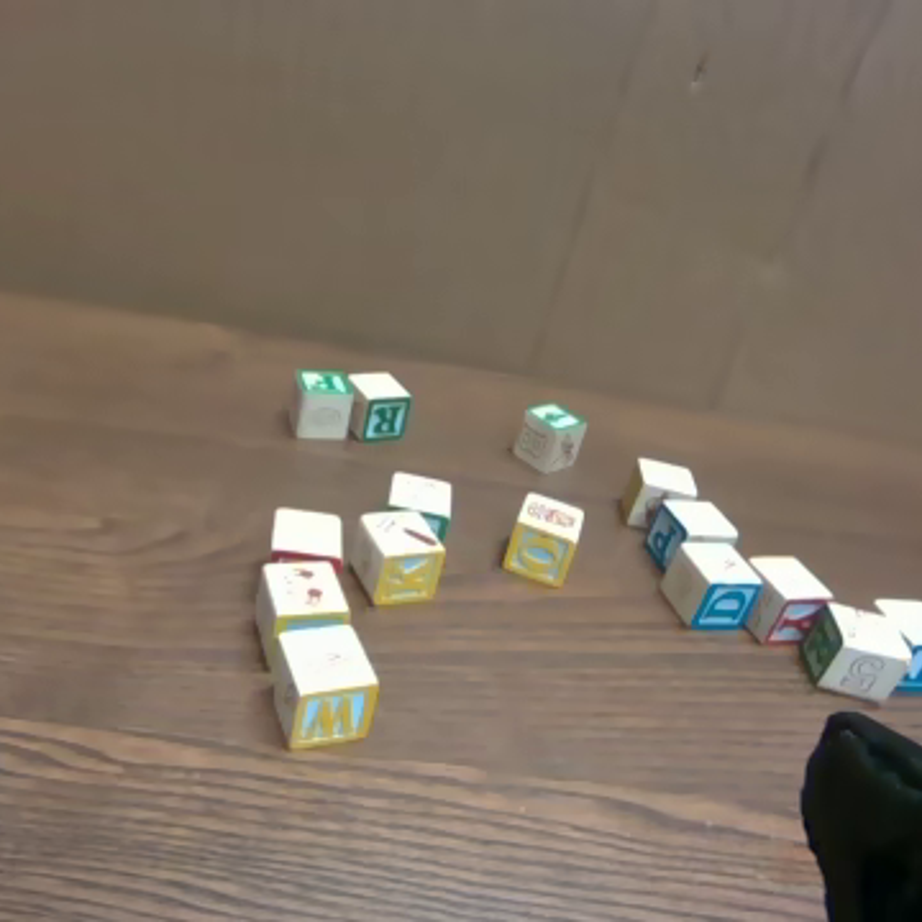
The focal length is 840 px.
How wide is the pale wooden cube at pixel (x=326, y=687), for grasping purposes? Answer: 3.8 centimetres or so.
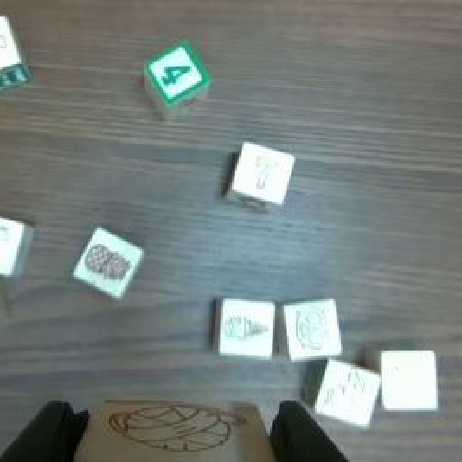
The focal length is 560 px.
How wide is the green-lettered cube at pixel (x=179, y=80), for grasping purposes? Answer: 3.4 centimetres or so.
